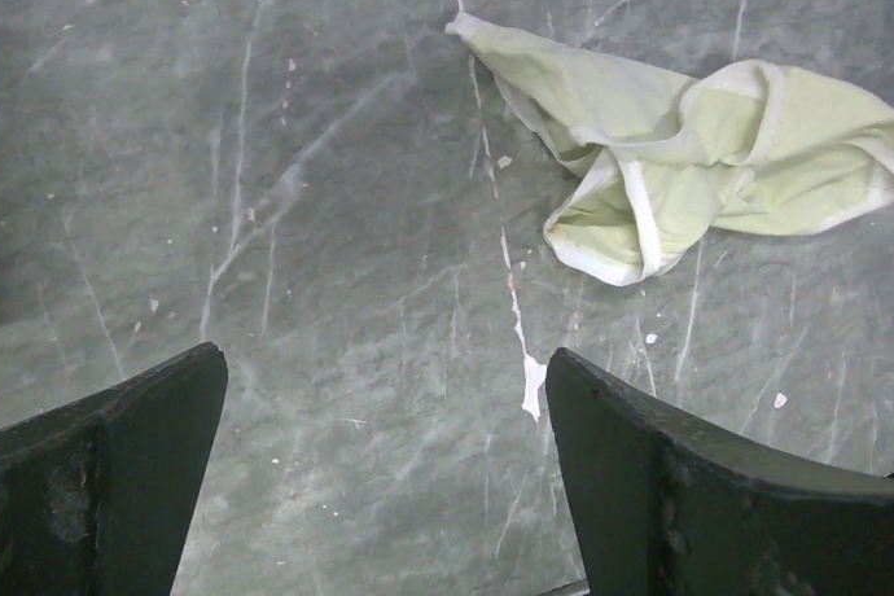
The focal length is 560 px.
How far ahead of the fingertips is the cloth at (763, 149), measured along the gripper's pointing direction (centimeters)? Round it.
approx. 19 cm
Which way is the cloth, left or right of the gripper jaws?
right
